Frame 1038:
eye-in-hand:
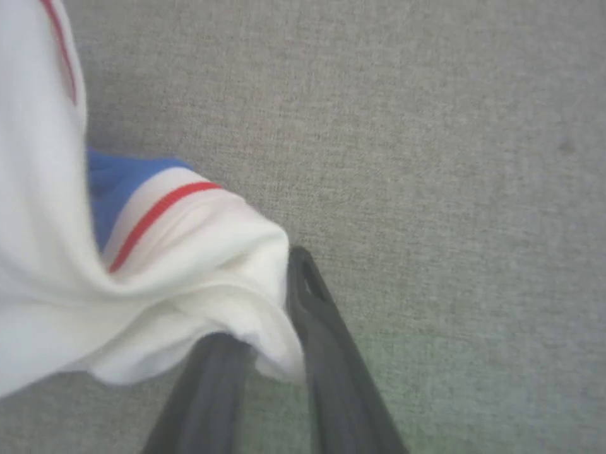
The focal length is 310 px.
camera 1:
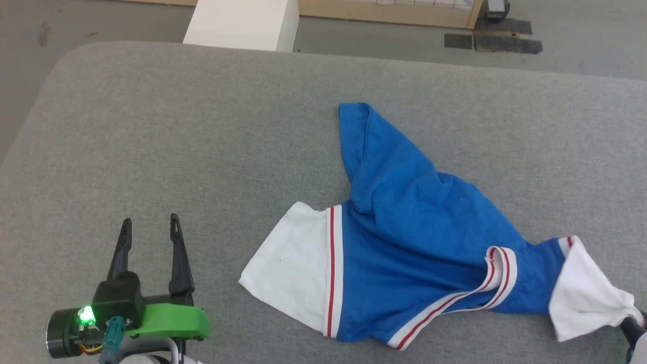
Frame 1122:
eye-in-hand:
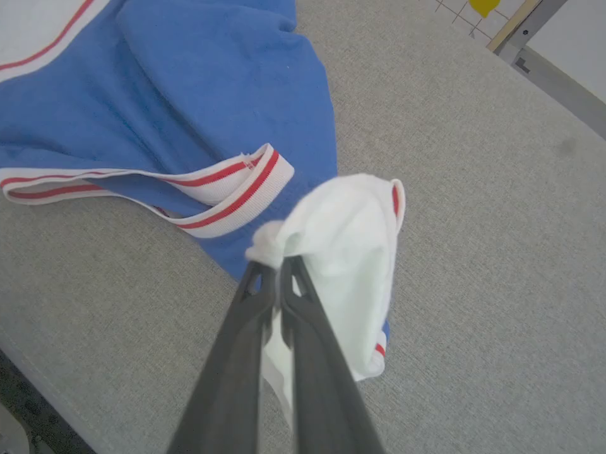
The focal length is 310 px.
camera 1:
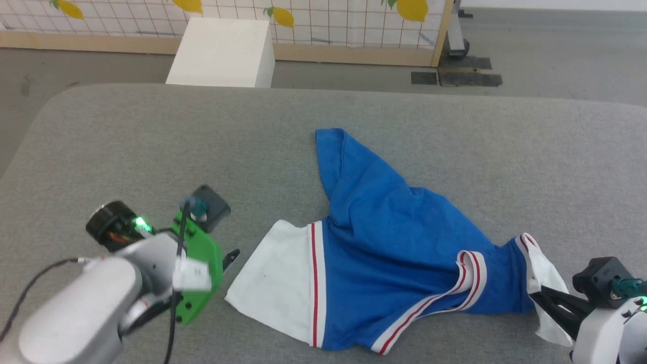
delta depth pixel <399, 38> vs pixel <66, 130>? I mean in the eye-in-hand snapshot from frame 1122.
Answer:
0.122 m
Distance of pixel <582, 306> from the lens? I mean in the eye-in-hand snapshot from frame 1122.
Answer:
0.248 m
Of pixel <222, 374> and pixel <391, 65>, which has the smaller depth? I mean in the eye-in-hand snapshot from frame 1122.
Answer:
pixel <222, 374>
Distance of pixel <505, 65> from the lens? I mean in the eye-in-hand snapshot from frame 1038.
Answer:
0.117 m
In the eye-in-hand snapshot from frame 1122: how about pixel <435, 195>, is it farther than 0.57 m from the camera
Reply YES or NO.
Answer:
NO
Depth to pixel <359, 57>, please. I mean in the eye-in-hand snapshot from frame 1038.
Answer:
0.115 m
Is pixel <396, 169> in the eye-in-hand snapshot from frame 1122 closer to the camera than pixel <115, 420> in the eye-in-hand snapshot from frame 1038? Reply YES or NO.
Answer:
NO
